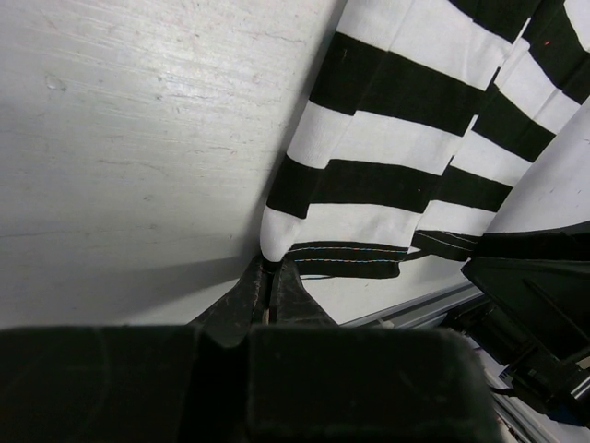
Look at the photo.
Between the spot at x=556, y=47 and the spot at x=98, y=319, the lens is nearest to the spot at x=98, y=319.
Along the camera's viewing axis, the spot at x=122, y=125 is eighty-six millimetres out.
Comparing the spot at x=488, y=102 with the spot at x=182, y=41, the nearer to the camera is the spot at x=182, y=41.
